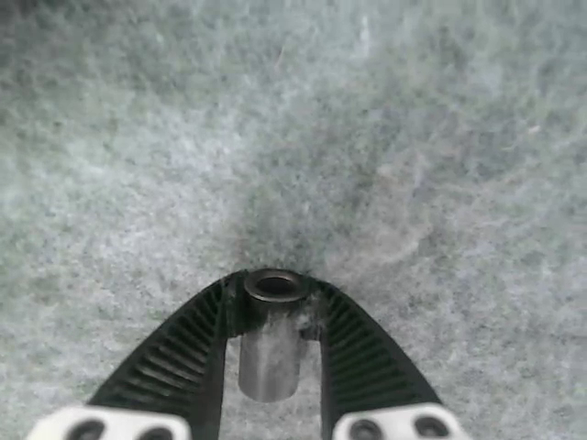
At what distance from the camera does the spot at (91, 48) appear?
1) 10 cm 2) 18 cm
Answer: 1) 10 cm
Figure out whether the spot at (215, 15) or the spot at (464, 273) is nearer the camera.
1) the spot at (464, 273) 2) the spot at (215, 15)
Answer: 2) the spot at (215, 15)
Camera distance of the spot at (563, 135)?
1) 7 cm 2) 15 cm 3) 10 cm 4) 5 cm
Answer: 3) 10 cm
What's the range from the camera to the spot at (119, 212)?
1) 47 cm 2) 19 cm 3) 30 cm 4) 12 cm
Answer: 4) 12 cm
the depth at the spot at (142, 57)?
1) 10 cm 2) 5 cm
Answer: 1) 10 cm
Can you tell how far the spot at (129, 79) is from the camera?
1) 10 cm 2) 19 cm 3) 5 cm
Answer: 1) 10 cm
